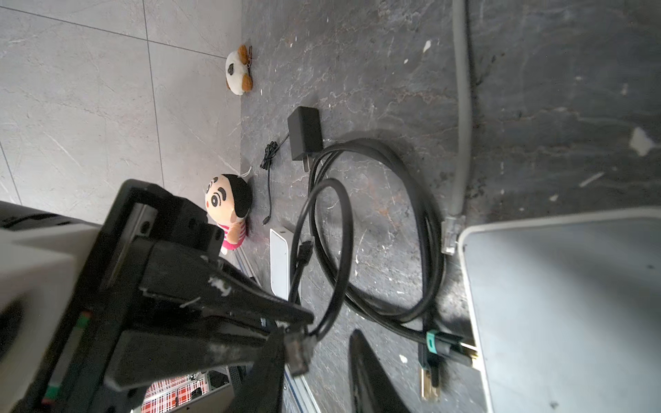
forward fingertip travel left to the black adapter - 7.6 inches
the black adapter alignment move from the gripper axis - Left 0.4 inches / up 1.2 inches
